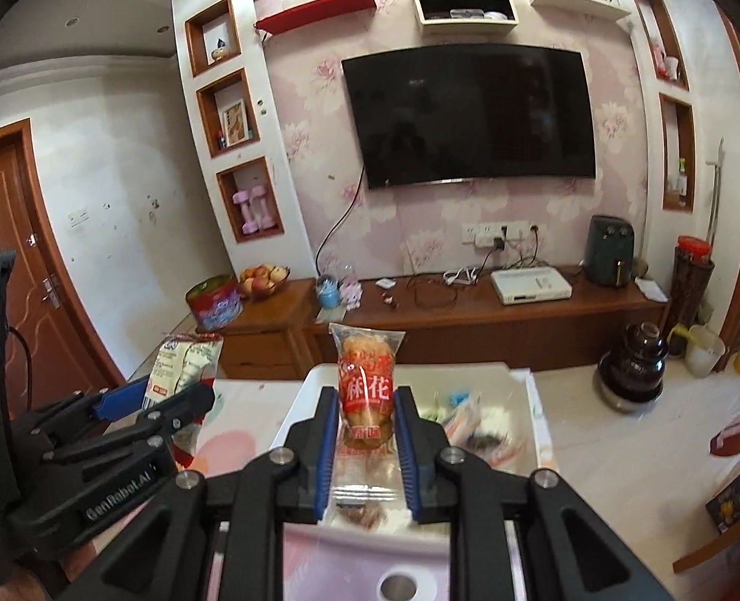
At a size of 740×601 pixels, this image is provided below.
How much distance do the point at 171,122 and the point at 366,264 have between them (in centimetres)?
236.1

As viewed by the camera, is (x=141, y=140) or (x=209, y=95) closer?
(x=209, y=95)

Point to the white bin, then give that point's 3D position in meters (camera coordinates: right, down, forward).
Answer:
(529, 397), at (0.196, 0.117, 0.334)

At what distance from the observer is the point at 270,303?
1344 millimetres

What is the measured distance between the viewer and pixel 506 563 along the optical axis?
0.129 feet

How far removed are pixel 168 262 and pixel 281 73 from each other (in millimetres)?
1824

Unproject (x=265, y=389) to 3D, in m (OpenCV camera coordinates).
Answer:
(-0.206, 0.175, 0.575)

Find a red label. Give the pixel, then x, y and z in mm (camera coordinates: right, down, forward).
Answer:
[366,389], at (-1, 33, 112)

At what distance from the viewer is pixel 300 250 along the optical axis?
4.864 ft

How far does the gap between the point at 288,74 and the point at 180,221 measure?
1.802 metres

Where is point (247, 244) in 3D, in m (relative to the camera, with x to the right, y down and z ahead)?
(-0.620, -0.291, 1.493)

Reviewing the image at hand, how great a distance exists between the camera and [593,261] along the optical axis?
1.177 meters

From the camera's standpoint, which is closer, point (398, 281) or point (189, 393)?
point (189, 393)

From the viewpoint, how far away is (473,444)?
13.94 inches

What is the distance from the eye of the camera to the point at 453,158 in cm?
120.8

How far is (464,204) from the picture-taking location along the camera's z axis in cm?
135.6

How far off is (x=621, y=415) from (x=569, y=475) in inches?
15.61

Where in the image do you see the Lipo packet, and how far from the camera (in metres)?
(182, 365), 0.159 metres

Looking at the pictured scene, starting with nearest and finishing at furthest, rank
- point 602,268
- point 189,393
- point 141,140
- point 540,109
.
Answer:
point 189,393, point 540,109, point 602,268, point 141,140

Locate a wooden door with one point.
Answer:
[31,320]

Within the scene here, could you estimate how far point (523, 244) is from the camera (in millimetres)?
1385

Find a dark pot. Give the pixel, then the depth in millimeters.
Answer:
[631, 365], 907 millimeters
